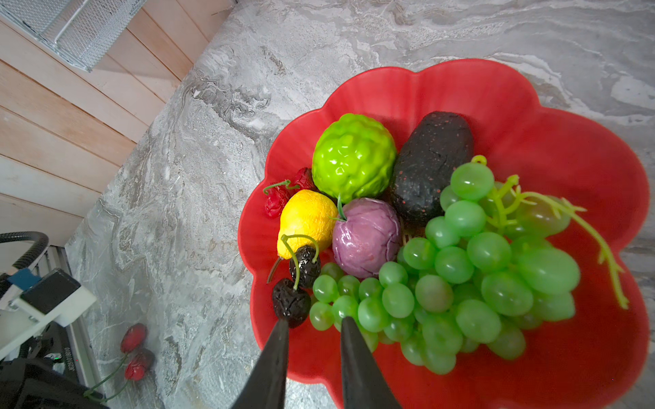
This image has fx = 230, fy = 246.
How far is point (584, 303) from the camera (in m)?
0.113
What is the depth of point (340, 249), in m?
0.166
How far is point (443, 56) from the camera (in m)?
0.250
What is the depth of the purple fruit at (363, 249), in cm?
15.7
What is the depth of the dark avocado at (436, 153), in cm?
16.3
